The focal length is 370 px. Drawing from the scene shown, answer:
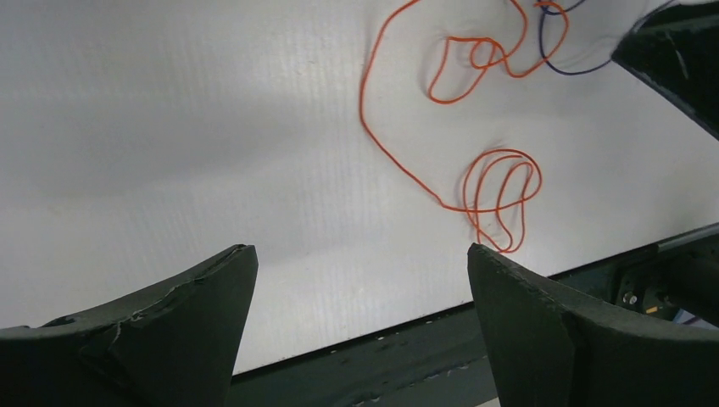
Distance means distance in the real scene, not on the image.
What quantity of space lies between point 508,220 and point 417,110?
0.411 feet

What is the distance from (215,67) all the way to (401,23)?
10.4 cm

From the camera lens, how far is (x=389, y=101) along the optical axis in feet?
0.726

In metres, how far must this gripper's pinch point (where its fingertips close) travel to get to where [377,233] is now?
0.104

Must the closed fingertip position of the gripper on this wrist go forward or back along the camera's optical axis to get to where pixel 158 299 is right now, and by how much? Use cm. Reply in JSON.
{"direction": "back", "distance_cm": 6.2}

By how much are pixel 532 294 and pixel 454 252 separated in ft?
0.637

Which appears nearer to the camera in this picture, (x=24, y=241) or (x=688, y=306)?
(x=24, y=241)

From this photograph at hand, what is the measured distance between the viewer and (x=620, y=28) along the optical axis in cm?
26.4

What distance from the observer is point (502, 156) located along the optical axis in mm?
267

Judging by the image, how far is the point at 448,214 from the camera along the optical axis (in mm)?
269

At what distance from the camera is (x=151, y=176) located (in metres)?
0.190

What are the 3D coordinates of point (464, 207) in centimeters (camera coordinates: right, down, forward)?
(7.3, 0.0, 27.1)

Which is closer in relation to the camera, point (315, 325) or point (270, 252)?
point (270, 252)

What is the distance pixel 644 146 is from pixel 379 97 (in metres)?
0.258

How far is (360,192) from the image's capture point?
237mm

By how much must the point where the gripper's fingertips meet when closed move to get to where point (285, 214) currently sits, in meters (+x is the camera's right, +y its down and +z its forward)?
(-0.047, -0.014, 0.075)

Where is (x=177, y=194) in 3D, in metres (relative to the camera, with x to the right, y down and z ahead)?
(-0.101, -0.007, 0.198)

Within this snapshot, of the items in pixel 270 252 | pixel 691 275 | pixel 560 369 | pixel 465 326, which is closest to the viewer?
pixel 560 369

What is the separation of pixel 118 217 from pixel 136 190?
0.018 meters

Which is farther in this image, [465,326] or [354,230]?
[465,326]

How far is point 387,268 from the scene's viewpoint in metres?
0.267

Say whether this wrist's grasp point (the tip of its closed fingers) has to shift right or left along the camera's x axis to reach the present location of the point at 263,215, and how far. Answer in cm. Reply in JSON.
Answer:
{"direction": "left", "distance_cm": 5.9}

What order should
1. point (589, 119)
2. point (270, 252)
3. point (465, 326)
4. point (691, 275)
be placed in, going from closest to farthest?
point (270, 252) < point (589, 119) < point (465, 326) < point (691, 275)

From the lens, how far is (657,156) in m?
0.331

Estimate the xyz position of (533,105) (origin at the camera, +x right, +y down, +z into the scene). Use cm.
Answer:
(12.0, -7.3, 26.1)

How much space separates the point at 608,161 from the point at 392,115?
0.209 meters

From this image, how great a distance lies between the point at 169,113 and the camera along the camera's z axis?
182mm
